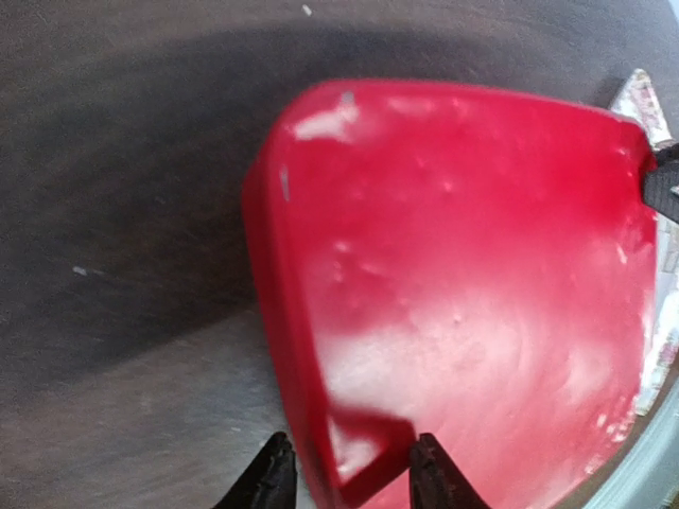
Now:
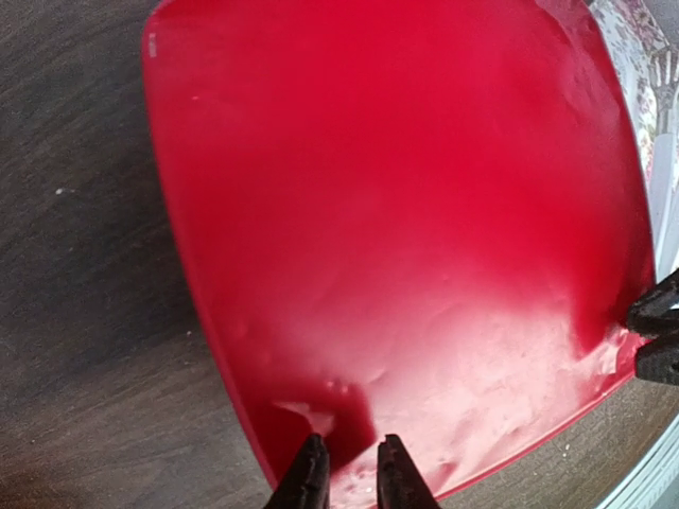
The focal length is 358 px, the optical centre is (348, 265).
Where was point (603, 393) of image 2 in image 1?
[589, 472]
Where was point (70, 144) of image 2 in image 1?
[94, 215]
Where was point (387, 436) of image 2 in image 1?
on the gripper
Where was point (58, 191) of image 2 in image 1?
[77, 269]
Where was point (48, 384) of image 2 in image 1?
[70, 471]
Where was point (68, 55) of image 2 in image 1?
[90, 92]
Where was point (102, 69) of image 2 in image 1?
[136, 121]
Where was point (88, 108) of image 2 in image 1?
[118, 171]
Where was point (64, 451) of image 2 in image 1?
out of view
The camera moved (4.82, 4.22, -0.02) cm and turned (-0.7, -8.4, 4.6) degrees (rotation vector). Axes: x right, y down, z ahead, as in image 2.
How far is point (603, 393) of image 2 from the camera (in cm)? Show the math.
Same point in image 1: (589, 472)
Lens distortion: too large to triangulate
Estimated depth: about 12.2 cm
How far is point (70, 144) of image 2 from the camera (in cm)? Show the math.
Same point in image 1: (94, 215)
Lens distortion: too large to triangulate
Estimated depth: about 12.4 cm
